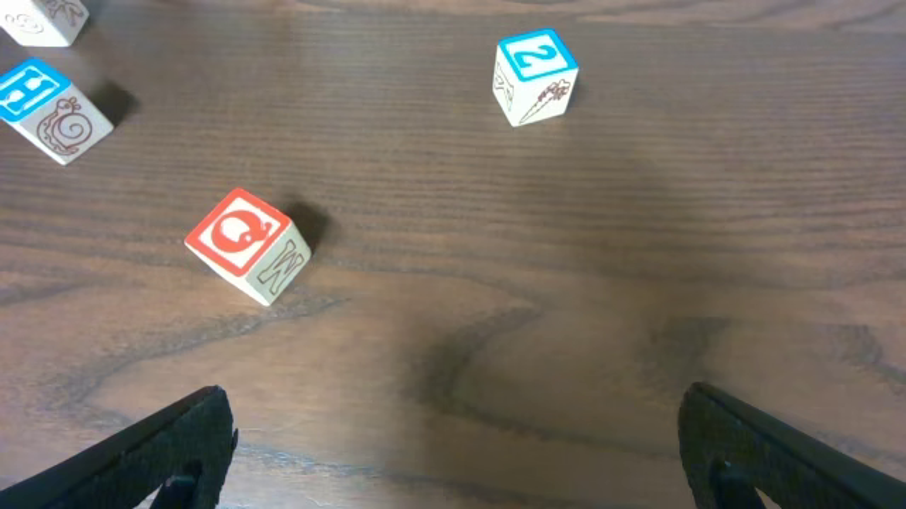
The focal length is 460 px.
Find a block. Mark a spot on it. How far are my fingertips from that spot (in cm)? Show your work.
Where the fingertips would meet: at (447, 421), depth ≈ 9.5 cm
Block: at (535, 68), depth ≈ 20.8 cm
Ahead = object depth − fingertip depth = 20.8 − 9.5 = 11.3 cm
Right of the fingertips ≈ 4.0 cm
Down from the fingertips ≈ -11.8 cm
Total distance = √(ahead² + right² + down²) = √(11.3² + 4.0² + (-11.8)²) = 16.8 cm
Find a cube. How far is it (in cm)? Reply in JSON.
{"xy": [48, 110], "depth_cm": 20.4}
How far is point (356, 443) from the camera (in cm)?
16.8
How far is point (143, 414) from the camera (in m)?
0.172
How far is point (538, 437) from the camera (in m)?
0.169
